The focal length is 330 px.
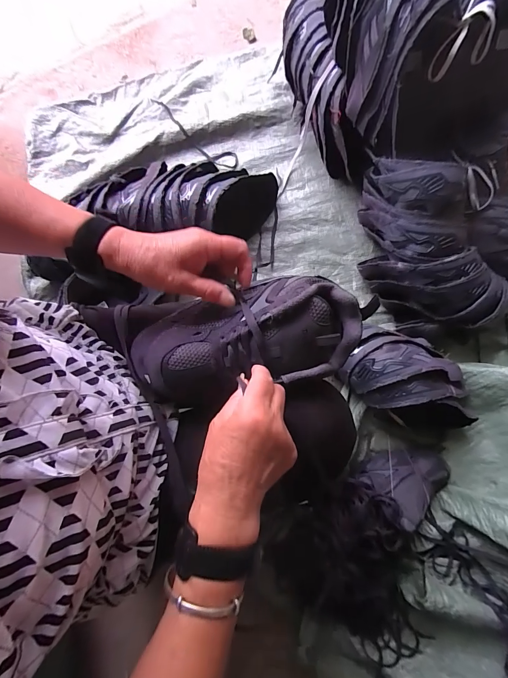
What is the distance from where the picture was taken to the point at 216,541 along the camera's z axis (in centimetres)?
24.5

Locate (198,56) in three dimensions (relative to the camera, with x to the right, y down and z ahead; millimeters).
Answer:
(-154, -789, 914)

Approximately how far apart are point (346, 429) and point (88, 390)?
0.255 m

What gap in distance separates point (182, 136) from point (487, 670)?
132.9cm

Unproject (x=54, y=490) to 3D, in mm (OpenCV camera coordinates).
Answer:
(-131, 100, 215)

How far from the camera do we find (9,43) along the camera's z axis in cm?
122.6

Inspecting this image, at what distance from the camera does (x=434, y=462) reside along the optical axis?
69.4 cm

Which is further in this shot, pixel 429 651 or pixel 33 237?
pixel 429 651

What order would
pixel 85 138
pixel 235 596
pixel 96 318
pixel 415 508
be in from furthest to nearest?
pixel 85 138 → pixel 415 508 → pixel 96 318 → pixel 235 596

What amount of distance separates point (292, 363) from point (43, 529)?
0.770 ft

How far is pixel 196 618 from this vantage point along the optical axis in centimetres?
23.4

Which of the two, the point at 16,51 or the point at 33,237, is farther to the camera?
the point at 16,51

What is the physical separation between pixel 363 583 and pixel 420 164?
2.564ft

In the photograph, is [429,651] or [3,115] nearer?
[429,651]

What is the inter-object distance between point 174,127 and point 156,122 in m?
0.092

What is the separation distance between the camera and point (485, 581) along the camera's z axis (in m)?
0.673

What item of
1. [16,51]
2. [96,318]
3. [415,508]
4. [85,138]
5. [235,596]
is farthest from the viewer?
[16,51]

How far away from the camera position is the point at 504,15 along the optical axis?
21.22 inches

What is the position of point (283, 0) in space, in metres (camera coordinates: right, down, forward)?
(0.086, -0.993, 0.962)

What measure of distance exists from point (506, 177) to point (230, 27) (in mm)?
849

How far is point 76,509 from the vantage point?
221 millimetres

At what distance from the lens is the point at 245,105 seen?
34.00 inches

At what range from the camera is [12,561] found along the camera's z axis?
0.188 m
